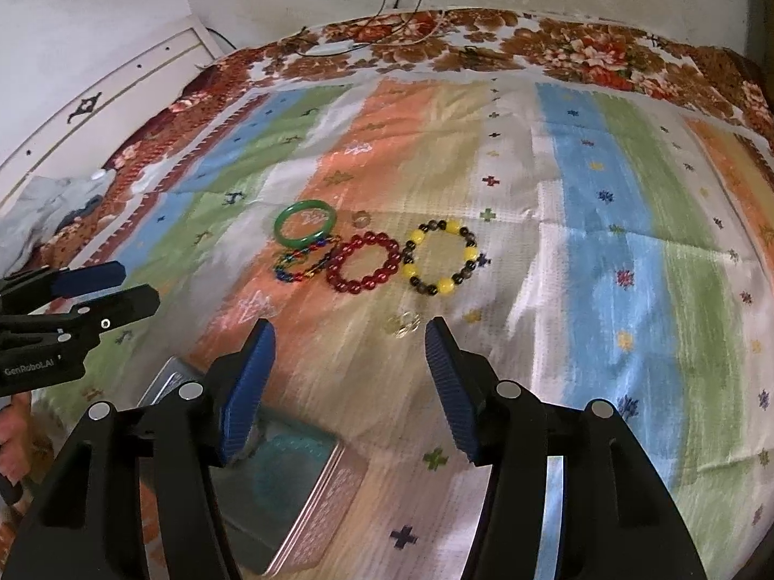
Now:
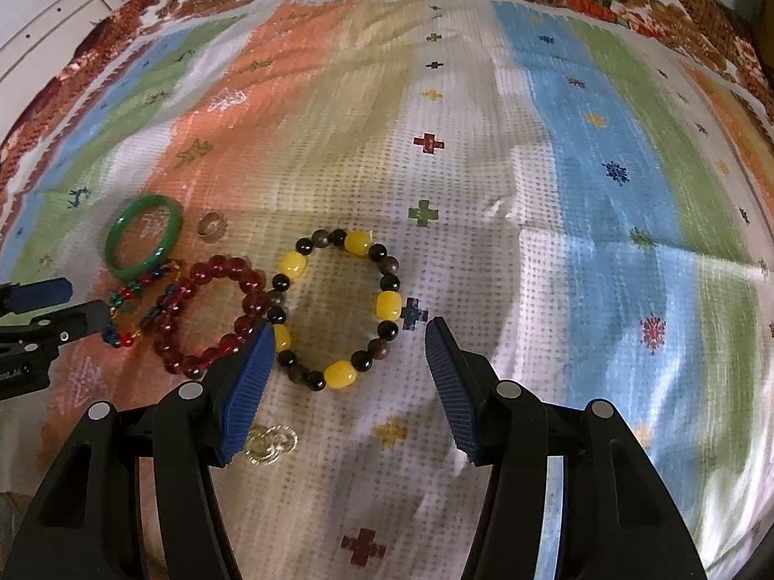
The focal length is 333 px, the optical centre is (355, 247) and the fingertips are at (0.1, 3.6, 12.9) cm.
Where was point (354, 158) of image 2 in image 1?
[448, 187]
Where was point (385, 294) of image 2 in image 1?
[469, 248]
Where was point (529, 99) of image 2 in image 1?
[552, 155]
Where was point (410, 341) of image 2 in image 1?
[481, 272]
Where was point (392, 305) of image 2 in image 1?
[473, 254]
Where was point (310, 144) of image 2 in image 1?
[421, 178]
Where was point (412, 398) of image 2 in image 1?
[483, 299]
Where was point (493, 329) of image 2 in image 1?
[525, 266]
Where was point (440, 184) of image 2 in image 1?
[496, 201]
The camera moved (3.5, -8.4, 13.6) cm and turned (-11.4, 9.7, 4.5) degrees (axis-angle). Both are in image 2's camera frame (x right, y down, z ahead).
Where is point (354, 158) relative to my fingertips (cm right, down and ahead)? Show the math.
In image 1: (448, 187)
Lens distortion: small
With the camera's turn undone = (448, 187) rotated by (11.4, -9.7, -4.5) degrees = (385, 113)
Disparity in y = 113 - 158 = -45 px
Pixels from centre = 113 - 247 = -134 px
Depth = (focal length · move down - pixels from centre · move ahead) / disparity = (333 · (-8.4) - (-134) · 13.6) / (-45) = (-2797.2 - (-1822.4)) / (-45) = -974.8 / (-45) = 21.7 cm
Right of the camera ≈ -0.1 cm
Down from the camera ≈ -6.0 cm
From the fingertips = (right, down, depth) - fingertips = (-0.1, -6.0, 21.7) - (0.1, 3.6, 12.9) = (-0.2, -9.6, 8.8) cm
Would the fingertips close on that exact spot? no
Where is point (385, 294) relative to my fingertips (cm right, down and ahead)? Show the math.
In image 1: (469, 248)
Lens distortion: small
With the camera's turn undone = (469, 248) rotated by (11.4, -9.7, -4.5) degrees = (408, 176)
Disparity in y = 176 - 294 = -118 px
Pixels from centre = 176 - 247 = -71 px
Depth = (focal length · move down - pixels from centre · move ahead) / disparity = (333 · (-8.4) - (-71) · 13.6) / (-118) = (-2797.2 - (-965.6)) / (-118) = -1831.6 / (-118) = 15.5 cm
Right of the camera = (x - centre x) · depth / focal length = (385 - 355) · 15.5 / 333 = 1.4 cm
Down from the camera = (y - centre y) · depth / focal length = (294 - 247) · 15.5 / 333 = 2.2 cm
From the fingertips = (right, down, depth) - fingertips = (1.4, 2.2, 15.5) - (0.1, 3.6, 12.9) = (1.3, -1.4, 2.6) cm
Would the fingertips close on that exact spot? no
